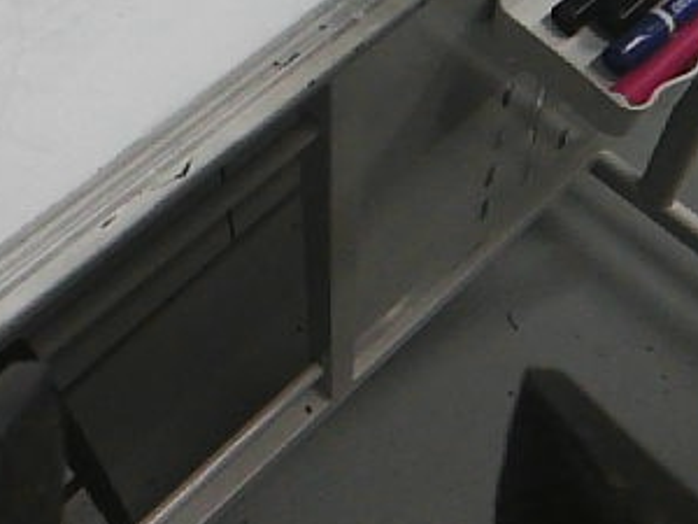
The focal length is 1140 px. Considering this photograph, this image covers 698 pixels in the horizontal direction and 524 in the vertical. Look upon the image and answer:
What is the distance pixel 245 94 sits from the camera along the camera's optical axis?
324 millimetres

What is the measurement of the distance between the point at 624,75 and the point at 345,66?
0.221m

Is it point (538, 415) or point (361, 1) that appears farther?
point (361, 1)

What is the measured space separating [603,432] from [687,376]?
1.160 m

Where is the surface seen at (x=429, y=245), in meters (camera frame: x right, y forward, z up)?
(0.049, 0.706, 0.010)

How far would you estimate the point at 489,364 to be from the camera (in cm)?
121.0

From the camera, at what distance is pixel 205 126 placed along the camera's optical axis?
319 millimetres

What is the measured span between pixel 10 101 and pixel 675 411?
1.013 m

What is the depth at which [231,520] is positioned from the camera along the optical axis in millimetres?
1130

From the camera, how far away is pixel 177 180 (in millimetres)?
315

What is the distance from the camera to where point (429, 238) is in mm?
695

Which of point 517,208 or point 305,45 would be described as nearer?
point 305,45

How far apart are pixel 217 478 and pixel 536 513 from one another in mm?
598

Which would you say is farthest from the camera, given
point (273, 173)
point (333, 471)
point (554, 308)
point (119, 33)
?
point (554, 308)

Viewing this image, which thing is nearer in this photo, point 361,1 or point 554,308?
point 361,1

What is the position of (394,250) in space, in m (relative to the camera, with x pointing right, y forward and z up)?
(0.026, 0.657, 0.007)

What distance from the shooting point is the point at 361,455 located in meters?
1.160

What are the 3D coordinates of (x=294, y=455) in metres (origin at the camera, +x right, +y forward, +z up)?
(-0.055, 1.158, -0.188)

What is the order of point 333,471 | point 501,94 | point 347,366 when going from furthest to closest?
point 333,471
point 347,366
point 501,94

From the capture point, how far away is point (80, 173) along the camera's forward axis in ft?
0.996

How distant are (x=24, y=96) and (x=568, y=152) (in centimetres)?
53.7

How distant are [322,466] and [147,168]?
0.872m

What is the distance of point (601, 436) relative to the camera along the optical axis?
3.93 inches
